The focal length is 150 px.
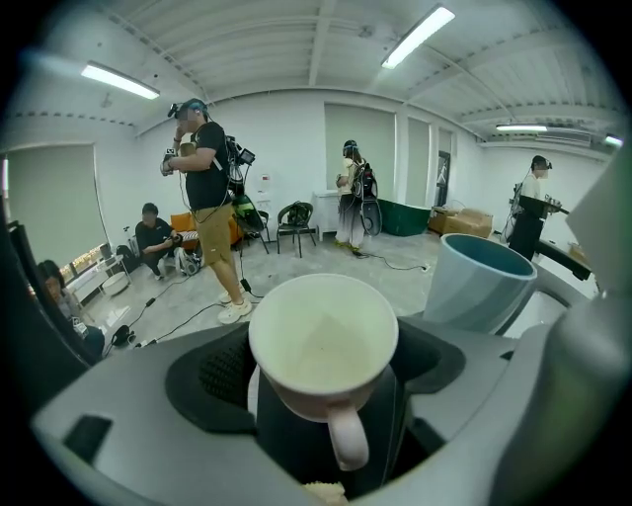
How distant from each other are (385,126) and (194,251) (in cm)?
408.7

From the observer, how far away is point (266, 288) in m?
1.425

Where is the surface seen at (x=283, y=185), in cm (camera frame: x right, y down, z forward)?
(-58.9, -112.8, 242.6)

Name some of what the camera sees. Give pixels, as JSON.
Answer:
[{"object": "white mug", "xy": [323, 346]}]

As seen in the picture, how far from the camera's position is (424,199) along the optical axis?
120.47 inches

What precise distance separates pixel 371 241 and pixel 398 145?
2139 millimetres

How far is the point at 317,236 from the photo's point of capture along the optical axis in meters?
2.641

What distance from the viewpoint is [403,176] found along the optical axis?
268.0cm

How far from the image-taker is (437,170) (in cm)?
285.1

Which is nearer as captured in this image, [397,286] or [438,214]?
[397,286]

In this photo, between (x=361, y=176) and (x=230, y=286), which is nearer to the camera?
(x=230, y=286)

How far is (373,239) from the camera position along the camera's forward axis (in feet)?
8.058

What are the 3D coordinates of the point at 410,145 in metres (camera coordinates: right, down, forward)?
(1.977, -2.245, 2.505)

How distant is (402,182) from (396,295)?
2.581 meters

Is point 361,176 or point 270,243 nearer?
point 361,176

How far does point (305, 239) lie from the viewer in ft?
8.403

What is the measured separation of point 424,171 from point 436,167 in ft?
1.214

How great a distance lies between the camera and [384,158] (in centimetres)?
261.5
